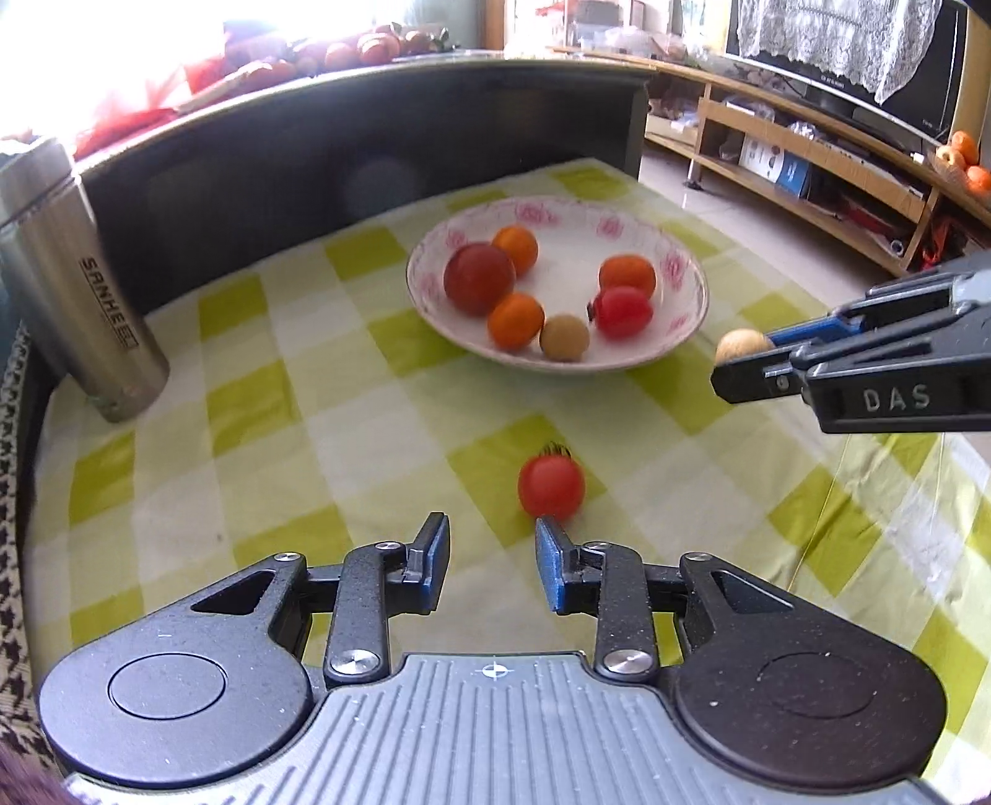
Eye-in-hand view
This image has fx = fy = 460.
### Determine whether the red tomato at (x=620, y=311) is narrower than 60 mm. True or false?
True.

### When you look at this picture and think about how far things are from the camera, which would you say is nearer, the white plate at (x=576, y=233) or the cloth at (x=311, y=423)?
The cloth.

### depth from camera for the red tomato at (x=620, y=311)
24.3 cm.

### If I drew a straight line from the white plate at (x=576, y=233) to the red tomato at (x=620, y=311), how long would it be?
11.1 cm.

